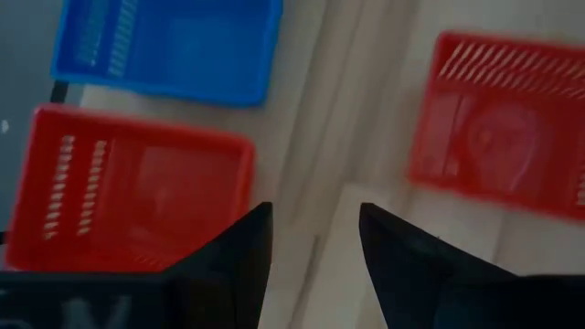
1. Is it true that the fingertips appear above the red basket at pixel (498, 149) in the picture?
No.
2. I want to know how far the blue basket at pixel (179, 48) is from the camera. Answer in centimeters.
The blue basket at pixel (179, 48) sits about 26.3 centimeters away.
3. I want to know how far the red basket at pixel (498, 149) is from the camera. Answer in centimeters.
The red basket at pixel (498, 149) sits about 25.9 centimeters away.
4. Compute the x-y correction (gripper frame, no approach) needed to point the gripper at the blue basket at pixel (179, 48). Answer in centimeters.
The offset is 11.4 centimeters left and 6.5 centimeters up.
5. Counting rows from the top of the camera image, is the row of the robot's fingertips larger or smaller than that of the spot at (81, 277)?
The row number is smaller for the robot's fingertips.
